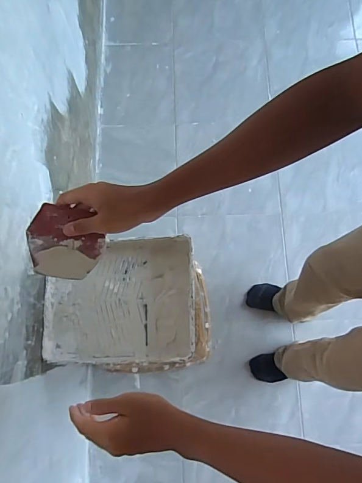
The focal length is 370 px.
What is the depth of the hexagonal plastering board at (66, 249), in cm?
48.7
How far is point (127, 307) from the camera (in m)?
0.831
